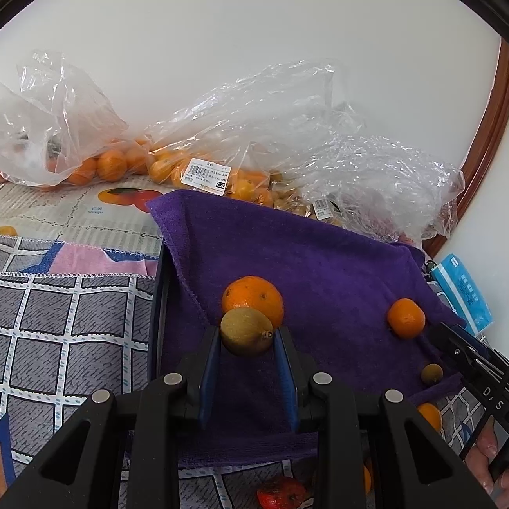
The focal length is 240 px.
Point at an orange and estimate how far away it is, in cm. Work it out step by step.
Position in the image: (254, 297)
Endpoints: (225, 290), (284, 307)
Span in the image = √((284 − 225)² + (307 − 290)²) = 61 px
Actual span ≈ 4.0 cm
Depth = focal length × actual span ÷ span in the image = 240 × 4.0 ÷ 61 = 15.7 cm
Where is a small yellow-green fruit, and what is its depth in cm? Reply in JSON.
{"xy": [246, 331], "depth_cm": 10.8}
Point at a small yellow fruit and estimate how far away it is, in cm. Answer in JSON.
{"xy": [431, 374], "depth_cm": 16.7}
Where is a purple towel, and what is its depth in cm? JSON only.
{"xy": [309, 266], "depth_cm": 24.4}
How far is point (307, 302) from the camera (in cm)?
20.3
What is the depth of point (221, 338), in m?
0.112
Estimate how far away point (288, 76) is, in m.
0.215
